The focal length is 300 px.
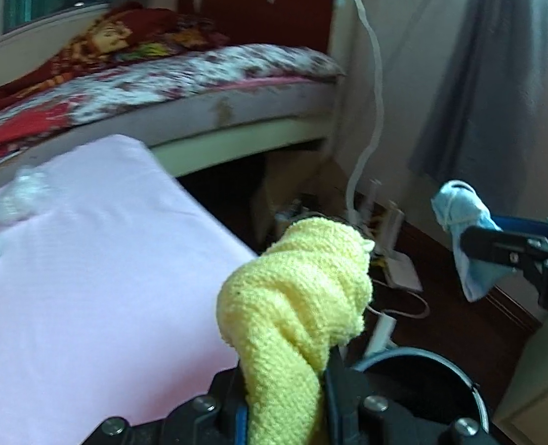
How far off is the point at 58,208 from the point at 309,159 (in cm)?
86.0

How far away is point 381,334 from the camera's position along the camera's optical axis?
0.604 m

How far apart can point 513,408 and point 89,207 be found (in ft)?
2.833

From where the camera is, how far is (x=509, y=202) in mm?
517

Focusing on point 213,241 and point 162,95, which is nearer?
point 213,241

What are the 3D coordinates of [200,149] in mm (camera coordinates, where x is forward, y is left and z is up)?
(742, 185, 188)

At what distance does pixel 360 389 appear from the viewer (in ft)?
0.265

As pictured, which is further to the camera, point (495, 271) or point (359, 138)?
point (359, 138)

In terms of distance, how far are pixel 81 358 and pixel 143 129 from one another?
549mm

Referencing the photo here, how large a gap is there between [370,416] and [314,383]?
0.068ft

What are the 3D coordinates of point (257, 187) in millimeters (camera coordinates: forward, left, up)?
(1113, 62, 128)

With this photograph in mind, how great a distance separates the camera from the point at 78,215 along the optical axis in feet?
0.970

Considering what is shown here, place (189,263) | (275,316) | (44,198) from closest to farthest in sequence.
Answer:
(275,316)
(189,263)
(44,198)

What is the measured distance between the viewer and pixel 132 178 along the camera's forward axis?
357 millimetres

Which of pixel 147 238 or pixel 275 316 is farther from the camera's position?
pixel 147 238

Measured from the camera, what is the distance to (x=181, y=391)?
15.1 cm

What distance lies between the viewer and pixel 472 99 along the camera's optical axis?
52.2cm

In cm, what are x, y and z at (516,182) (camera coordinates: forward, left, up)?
(49.4, -51.3, 11.1)

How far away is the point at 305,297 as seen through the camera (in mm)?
91

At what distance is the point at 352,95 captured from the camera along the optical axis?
949mm

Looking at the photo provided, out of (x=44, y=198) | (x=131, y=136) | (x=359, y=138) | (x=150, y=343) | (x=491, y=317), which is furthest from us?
(x=359, y=138)

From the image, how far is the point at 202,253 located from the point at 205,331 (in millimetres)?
76

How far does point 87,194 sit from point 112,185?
0.036 m
